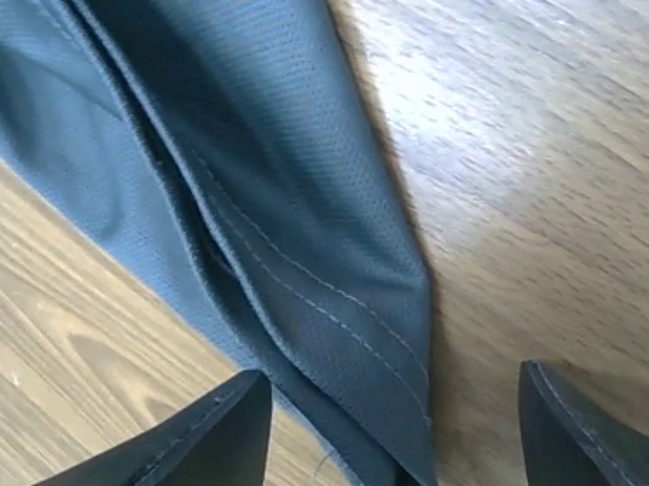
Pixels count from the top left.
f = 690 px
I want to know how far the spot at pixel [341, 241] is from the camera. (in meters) 0.153
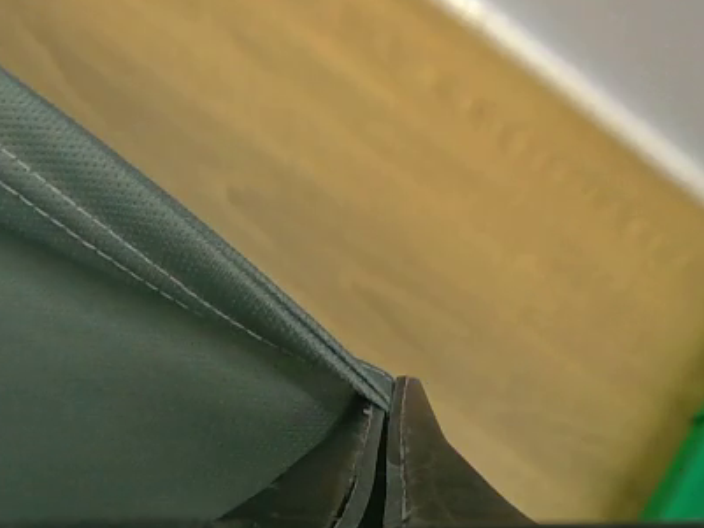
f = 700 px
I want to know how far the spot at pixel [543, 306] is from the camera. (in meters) 0.488
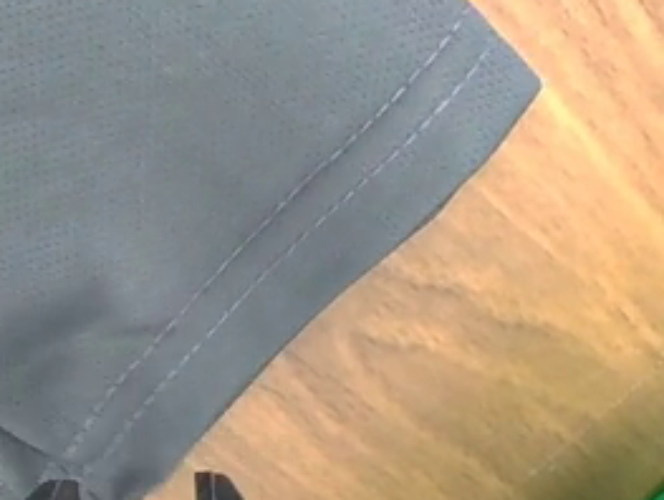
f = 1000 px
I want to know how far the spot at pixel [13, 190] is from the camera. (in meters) 0.163
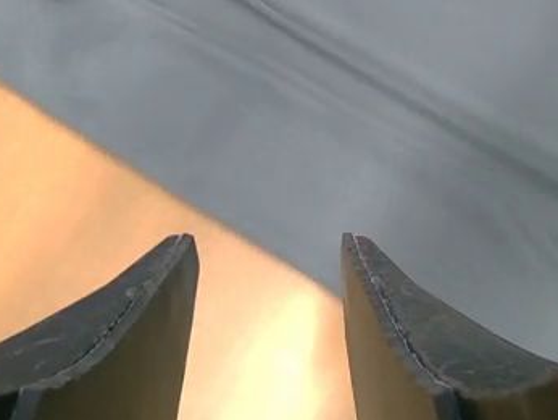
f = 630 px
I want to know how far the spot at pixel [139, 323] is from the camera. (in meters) 0.097
